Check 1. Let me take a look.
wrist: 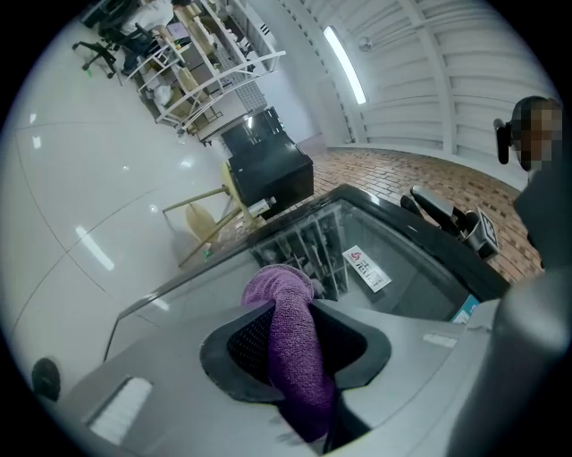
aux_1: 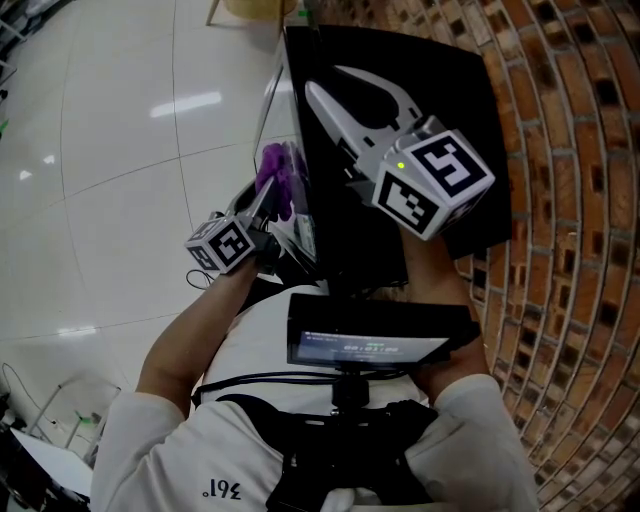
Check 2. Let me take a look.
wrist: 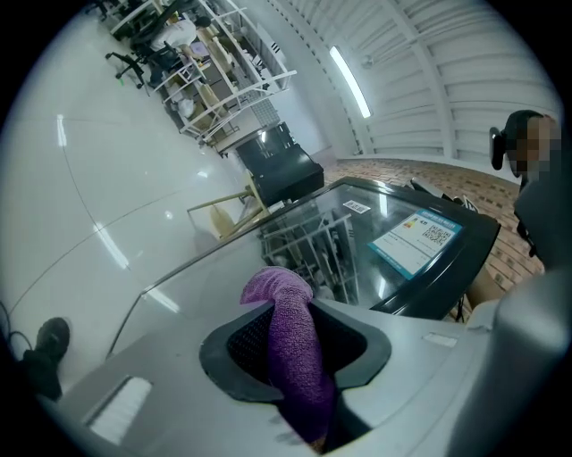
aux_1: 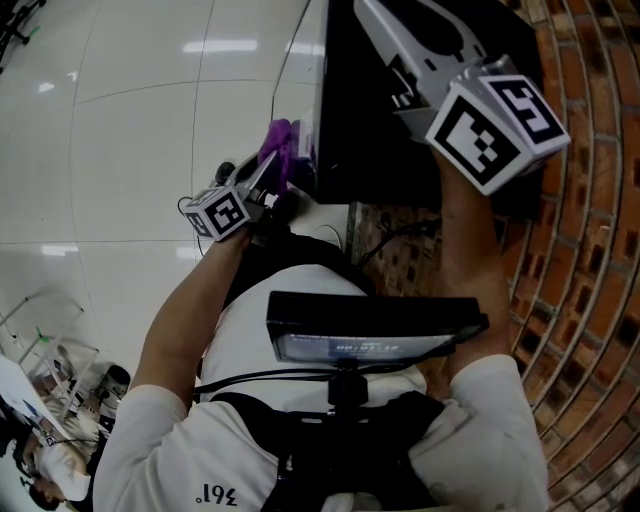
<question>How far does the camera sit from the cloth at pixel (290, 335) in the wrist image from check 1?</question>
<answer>The depth is 0.076 m.</answer>
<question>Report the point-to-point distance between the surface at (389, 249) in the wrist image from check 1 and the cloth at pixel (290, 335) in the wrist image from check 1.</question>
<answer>About 0.135 m, straight-line.</answer>
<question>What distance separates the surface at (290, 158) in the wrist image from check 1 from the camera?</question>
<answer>Estimated at 0.778 m.</answer>
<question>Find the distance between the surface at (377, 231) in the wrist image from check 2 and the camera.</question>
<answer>Depth: 0.171 m.</answer>
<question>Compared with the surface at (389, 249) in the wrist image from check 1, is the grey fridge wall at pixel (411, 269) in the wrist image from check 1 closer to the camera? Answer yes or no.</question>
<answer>Yes</answer>
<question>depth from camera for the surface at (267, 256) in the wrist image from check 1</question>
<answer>Estimated at 0.220 m.</answer>
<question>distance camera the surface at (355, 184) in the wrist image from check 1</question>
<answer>1.079 m.</answer>
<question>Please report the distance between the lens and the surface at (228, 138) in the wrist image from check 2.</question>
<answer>Roughly 2.809 m.</answer>
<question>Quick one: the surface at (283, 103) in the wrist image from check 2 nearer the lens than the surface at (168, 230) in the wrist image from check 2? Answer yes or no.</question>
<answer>No</answer>
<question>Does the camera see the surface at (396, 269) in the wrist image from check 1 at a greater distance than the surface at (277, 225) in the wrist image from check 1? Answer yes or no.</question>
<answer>No</answer>
